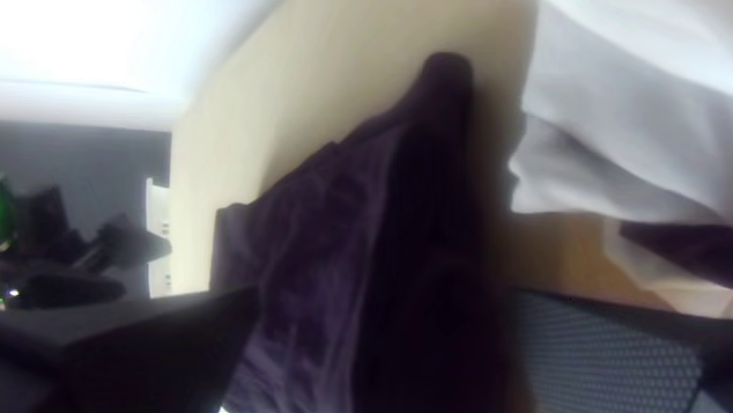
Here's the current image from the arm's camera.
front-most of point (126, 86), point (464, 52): Point (464, 52)
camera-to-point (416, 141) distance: 5.6 inches
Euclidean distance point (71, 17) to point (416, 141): 34.3 inches
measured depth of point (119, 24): 26.4 inches
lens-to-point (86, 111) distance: 49.6 inches
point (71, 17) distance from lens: 23.3 inches
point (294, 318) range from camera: 7.5 inches
